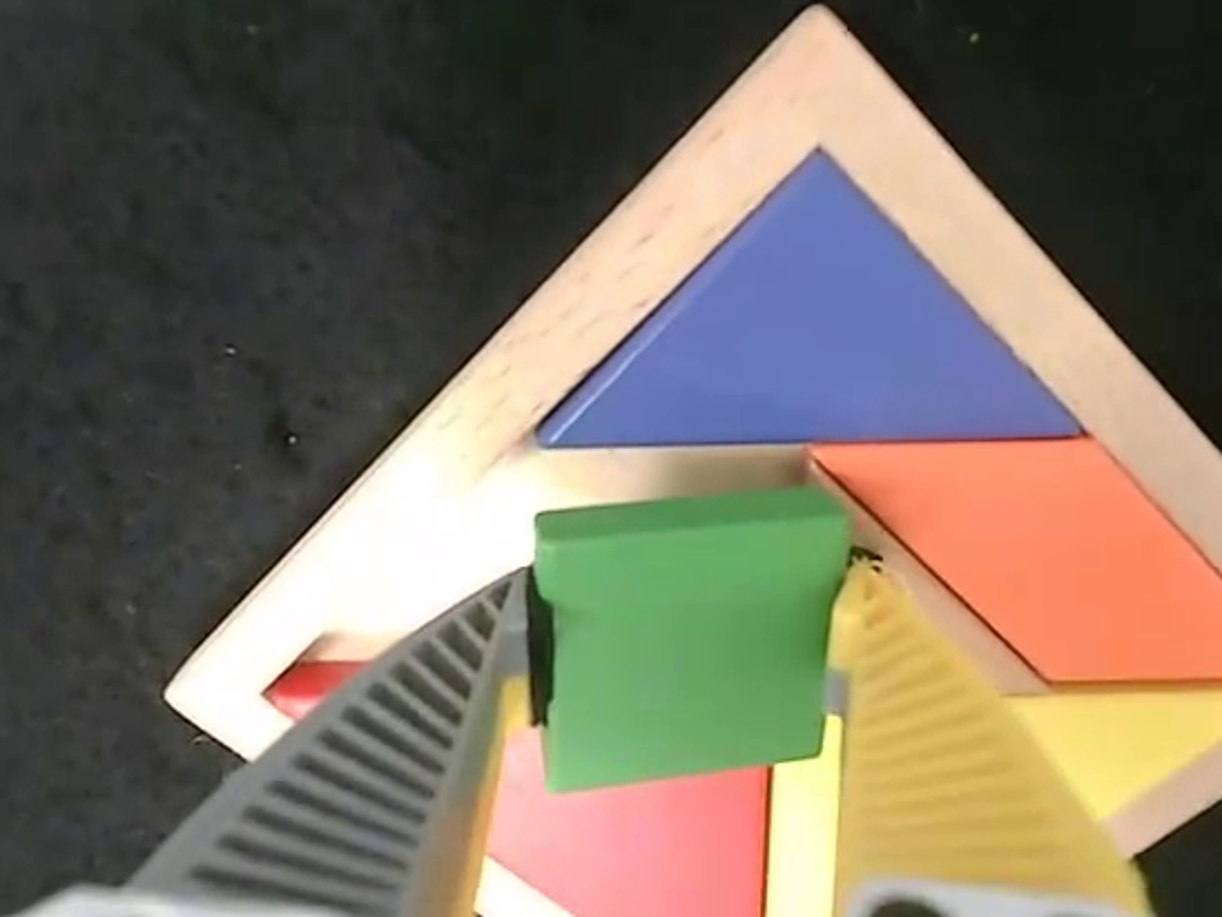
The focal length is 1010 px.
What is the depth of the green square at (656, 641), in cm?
12.0
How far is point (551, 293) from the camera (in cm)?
11.7
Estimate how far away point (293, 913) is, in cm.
7.4
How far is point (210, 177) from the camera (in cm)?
11.2
